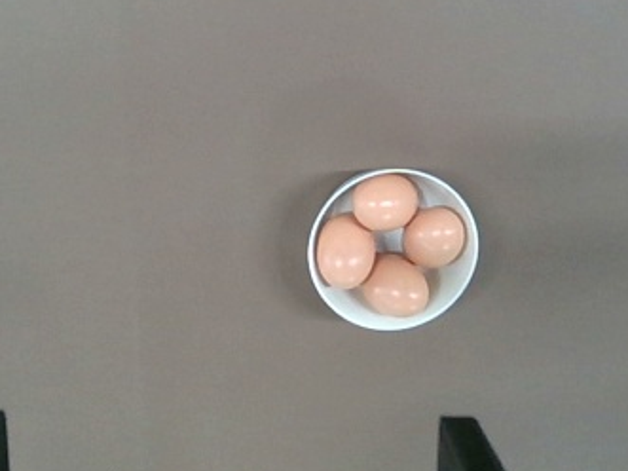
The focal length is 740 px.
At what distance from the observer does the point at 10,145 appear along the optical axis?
20.05 inches

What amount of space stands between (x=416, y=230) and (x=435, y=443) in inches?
7.91

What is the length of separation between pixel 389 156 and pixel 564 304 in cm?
18.4

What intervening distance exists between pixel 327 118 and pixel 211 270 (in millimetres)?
143

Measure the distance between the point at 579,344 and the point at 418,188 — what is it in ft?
0.63

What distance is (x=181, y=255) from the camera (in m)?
0.55

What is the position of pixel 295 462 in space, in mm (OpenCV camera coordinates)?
(-16, 182, 612)

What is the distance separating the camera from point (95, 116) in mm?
508

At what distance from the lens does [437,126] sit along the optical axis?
53.1cm

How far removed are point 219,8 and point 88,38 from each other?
3.67 inches

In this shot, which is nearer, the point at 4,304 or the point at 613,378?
the point at 4,304

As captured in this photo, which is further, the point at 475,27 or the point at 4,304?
the point at 4,304

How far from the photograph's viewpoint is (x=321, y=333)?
577mm

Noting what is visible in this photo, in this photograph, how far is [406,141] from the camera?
1.749 feet

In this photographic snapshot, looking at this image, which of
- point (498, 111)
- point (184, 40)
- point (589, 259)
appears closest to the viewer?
point (184, 40)

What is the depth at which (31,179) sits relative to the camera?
0.52m

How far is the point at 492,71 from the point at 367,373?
0.820ft

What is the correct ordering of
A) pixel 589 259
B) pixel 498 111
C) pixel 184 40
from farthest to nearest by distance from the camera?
pixel 589 259
pixel 498 111
pixel 184 40

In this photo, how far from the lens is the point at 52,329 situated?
21.97 inches

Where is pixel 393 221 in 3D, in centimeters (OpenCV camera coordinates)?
(5.4, -1.1, 50.5)

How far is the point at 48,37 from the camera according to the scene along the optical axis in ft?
1.60

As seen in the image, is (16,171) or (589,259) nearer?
(16,171)

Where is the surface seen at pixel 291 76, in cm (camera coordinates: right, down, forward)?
(-1.6, -11.2, 51.1)
